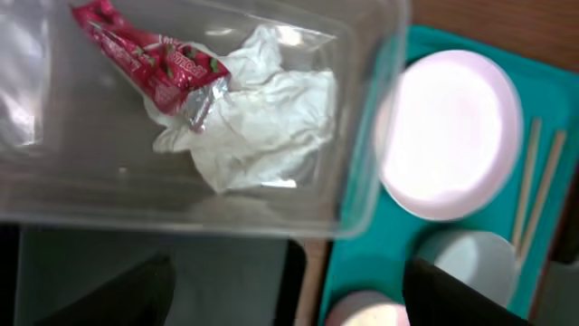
Pixel (x=513, y=196) and pixel (x=155, y=190) differ in depth, and the closer of them is pixel (x=155, y=190).
Going straight from pixel (x=204, y=124) to pixel (x=235, y=131) covers 2.7 cm.
The depth at pixel (x=204, y=124) is 24.7 cm.
Judging by eye, pixel (x=243, y=37) is 27.5 cm from the camera.
From where the picture was taken, pixel (x=235, y=131) is about 25.7 cm away.
